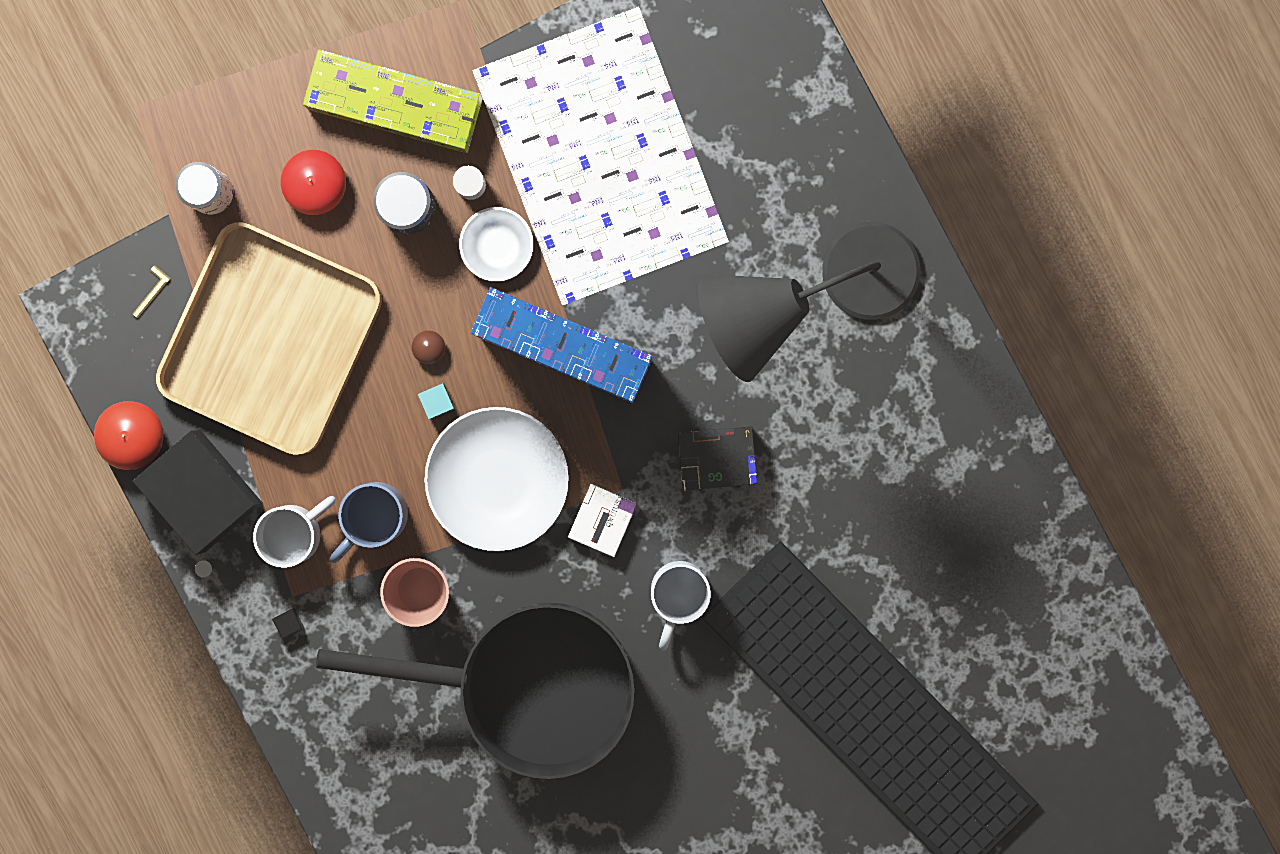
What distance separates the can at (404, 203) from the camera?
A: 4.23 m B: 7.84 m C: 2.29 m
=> A: 4.23 m
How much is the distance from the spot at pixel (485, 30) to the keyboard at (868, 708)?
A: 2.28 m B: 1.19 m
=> B: 1.19 m
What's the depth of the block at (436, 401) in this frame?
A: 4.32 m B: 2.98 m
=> A: 4.32 m
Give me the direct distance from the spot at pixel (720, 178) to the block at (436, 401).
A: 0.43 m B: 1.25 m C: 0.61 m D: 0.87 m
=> A: 0.43 m
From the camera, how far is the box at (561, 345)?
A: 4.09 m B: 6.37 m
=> A: 4.09 m
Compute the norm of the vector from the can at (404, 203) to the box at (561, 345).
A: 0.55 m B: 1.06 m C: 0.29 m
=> C: 0.29 m
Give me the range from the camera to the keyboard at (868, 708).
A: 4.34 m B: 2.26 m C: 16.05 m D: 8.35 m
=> A: 4.34 m
